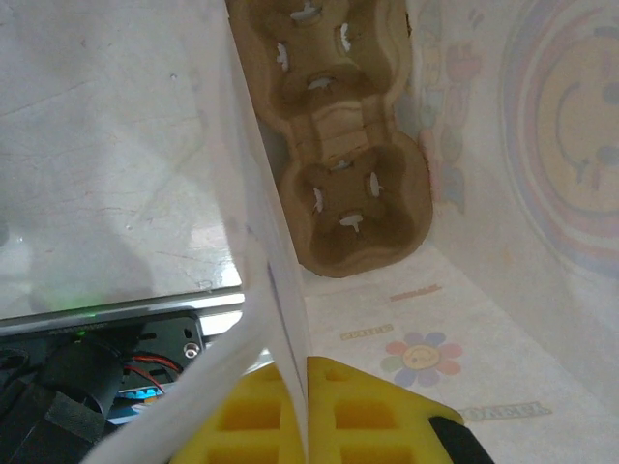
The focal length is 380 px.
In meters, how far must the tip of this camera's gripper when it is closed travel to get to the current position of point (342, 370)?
0.01

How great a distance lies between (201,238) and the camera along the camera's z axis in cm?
31.6

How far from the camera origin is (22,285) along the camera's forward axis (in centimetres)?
31.1

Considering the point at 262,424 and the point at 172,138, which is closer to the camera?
the point at 262,424

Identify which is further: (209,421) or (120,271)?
(120,271)

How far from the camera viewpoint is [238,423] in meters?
0.07

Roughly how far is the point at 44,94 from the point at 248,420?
29.1 centimetres

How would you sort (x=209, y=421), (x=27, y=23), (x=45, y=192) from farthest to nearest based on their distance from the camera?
1. (x=45, y=192)
2. (x=27, y=23)
3. (x=209, y=421)

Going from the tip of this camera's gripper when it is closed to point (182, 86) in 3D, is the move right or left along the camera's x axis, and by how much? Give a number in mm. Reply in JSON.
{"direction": "left", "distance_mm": 89}

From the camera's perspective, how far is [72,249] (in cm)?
30.6

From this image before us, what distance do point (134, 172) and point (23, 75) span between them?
94 millimetres

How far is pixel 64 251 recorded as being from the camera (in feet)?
1.00

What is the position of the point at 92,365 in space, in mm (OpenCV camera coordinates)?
(-169, 106, 301)

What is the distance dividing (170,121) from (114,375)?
213mm

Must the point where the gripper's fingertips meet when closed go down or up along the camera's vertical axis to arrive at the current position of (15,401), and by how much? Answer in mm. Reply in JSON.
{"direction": "down", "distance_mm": 68}

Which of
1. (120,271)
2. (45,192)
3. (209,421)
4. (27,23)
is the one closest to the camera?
(209,421)

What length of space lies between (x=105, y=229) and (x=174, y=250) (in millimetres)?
56

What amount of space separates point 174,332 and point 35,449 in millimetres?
138

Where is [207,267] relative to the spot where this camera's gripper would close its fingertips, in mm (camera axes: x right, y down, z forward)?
(-84, -6, 234)

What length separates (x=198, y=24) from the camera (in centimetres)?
26.1

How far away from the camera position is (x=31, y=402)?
22.6cm

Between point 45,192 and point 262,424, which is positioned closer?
point 262,424

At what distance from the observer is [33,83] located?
26.1 centimetres

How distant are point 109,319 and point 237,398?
1.014 feet

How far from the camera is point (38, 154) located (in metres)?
0.28

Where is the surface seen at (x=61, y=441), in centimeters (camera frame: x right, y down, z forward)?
(-14.4, 12.4, 22.3)

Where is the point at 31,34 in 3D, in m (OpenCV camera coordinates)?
(-0.182, -0.133, 0.251)
